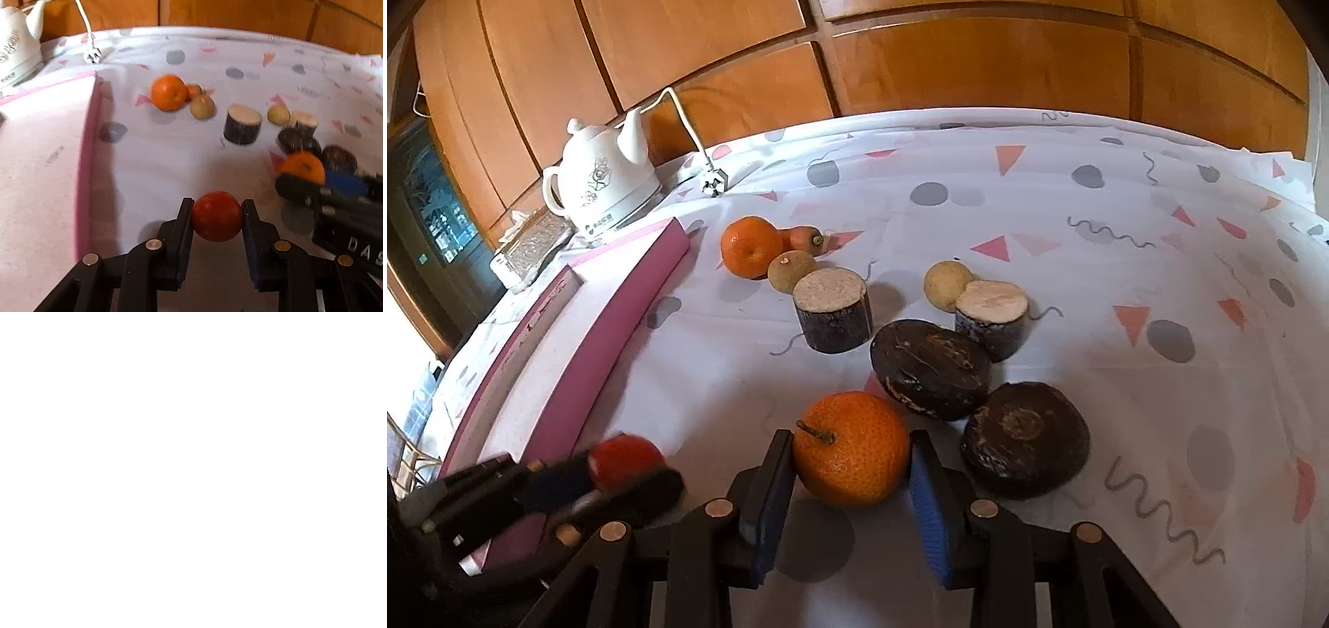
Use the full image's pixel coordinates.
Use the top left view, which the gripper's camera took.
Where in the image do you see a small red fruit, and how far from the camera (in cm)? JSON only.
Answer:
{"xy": [217, 216], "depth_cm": 10.0}

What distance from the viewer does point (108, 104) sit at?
9.26 inches

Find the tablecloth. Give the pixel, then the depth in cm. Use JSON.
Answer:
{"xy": [157, 170], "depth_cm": 17.2}

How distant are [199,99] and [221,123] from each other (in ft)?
0.114

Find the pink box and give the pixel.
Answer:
[30, 170]

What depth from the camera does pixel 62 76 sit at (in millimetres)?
273

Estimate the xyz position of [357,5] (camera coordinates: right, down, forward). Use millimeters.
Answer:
(454, -430, 338)

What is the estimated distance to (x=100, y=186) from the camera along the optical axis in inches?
6.19

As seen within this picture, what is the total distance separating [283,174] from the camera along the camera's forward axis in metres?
0.147

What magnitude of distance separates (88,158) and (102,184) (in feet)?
0.082

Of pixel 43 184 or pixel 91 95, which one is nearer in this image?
pixel 43 184

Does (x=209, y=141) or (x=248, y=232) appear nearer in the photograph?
(x=248, y=232)

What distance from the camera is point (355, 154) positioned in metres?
0.198

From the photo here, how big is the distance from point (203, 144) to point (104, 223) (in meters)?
0.112

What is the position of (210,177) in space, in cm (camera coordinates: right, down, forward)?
(1.6, 1.8, 17.1)

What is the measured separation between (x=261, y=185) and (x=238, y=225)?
73 mm

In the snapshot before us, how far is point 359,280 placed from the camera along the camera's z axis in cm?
4.7

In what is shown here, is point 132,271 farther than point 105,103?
No

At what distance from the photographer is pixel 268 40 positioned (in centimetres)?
42.0

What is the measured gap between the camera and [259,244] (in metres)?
0.078
